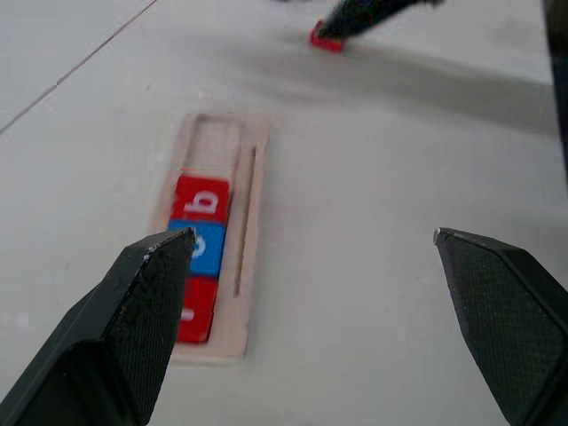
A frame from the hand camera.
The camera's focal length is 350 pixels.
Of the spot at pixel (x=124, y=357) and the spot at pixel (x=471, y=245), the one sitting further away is the spot at pixel (x=471, y=245).
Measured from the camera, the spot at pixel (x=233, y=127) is 25.0 centimeters away.
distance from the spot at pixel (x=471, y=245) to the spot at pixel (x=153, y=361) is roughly 7.6 centimeters
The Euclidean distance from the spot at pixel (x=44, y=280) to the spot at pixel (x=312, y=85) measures 22.8 centimeters.
